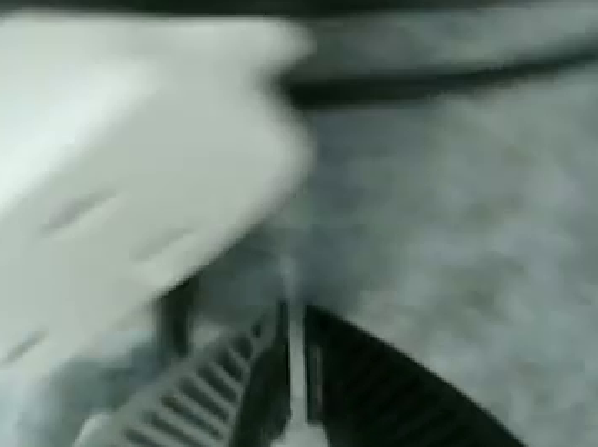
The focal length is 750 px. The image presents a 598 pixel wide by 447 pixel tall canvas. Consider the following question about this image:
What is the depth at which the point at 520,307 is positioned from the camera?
0.120 metres

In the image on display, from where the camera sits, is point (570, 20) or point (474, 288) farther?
point (474, 288)

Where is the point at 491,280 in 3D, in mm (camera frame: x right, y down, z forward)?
(30, 9, 117)

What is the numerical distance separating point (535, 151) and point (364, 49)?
0.096 ft

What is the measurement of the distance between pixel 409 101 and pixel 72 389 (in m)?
0.071

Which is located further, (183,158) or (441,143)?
(441,143)

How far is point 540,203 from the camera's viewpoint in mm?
109

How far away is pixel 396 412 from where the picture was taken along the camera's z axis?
0.318 ft

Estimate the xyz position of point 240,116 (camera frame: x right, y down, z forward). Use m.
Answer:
(-0.006, -0.011, 0.075)

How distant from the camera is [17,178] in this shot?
7.4cm

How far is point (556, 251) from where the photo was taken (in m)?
0.114

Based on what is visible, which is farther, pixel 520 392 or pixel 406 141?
pixel 520 392

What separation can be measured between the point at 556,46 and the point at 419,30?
0.73 inches

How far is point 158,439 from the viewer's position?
94 mm

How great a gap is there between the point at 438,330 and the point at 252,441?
38 millimetres

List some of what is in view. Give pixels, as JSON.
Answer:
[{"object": "white outlet block", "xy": [52, 206]}]

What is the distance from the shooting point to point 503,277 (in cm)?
11.6

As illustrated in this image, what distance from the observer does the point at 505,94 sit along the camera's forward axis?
0.326 feet
